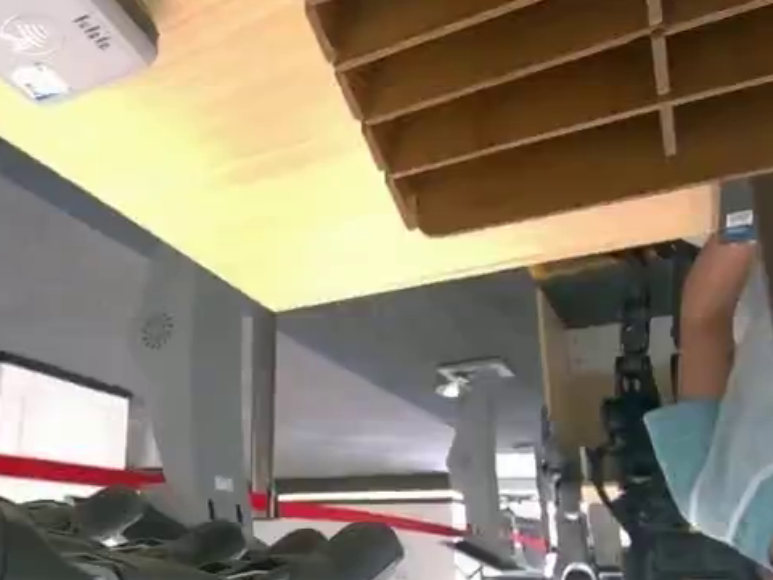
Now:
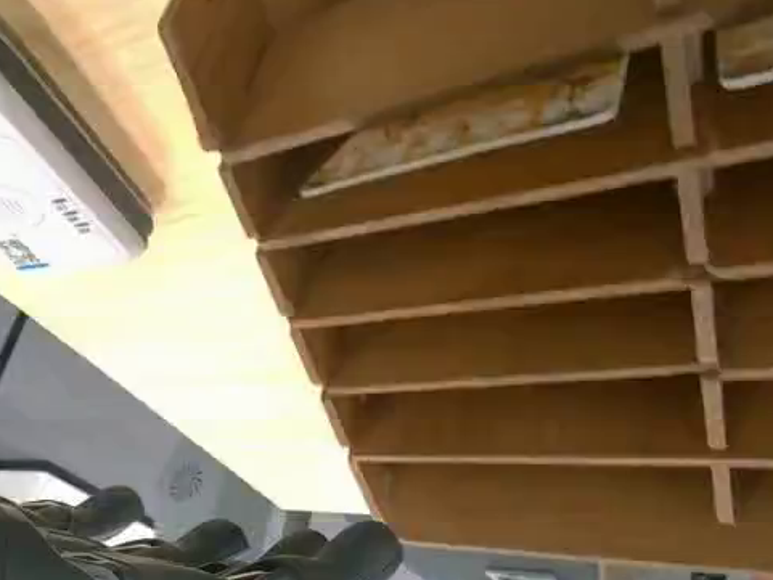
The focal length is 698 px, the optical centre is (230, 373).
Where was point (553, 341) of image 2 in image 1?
[540, 38]
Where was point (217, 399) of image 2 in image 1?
[213, 207]
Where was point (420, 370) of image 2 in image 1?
[440, 85]
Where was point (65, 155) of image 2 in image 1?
out of view
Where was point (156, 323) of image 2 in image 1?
[156, 139]
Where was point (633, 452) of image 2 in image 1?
[605, 113]
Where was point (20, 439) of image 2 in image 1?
out of view
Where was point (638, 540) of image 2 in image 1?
[610, 187]
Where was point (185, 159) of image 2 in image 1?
out of view
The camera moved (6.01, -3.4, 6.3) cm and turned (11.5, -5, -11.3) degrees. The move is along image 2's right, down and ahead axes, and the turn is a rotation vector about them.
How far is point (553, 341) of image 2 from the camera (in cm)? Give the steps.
In image 1: (540, 38)
Lens distortion: small
Corrected for the turn = (540, 38) rotated by (-11.5, 5, 11.3) degrees = (639, 255)
Shift in x = 639 − 553 = 86 px
Pixels from centre = 639 − 230 = 409 px
Depth = (focal length × move right − pixels from centre × move ahead) / shift = (698 × 6.01 − 409 × 6.3) / 86 = (4194.98 − 2576.7) / 86 = 1618.28 / 86 = 18.8 cm
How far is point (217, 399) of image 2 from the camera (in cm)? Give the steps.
In image 1: (213, 207)
Lens distortion: small
Corrected for the turn = (213, 207) rotated by (-11.5, 5, 11.3) degrees = (292, 355)
Shift in x = 292 − 217 = 75 px
Pixels from centre = 292 − 230 = 62 px
Depth = (focal length × move right − pixels from centre × move ahead) / shift = (698 × 6.01 − 62 × 6.3) / 75 = (4194.98 − 390.6) / 75 = 3804.38 / 75 = 50.7 cm
